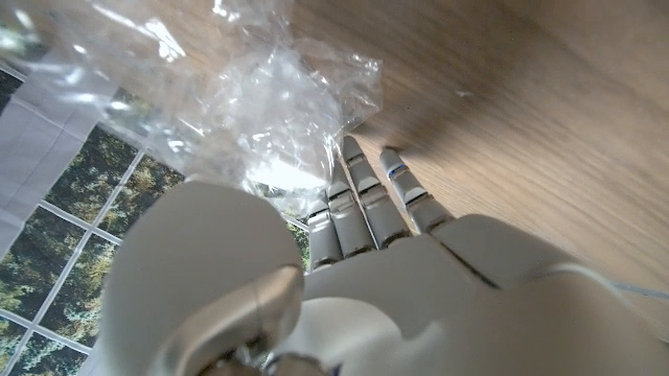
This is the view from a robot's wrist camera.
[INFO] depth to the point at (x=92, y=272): 48 centimetres
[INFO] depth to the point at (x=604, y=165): 8 centimetres
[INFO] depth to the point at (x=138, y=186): 52 centimetres
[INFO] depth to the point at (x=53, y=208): 49 centimetres
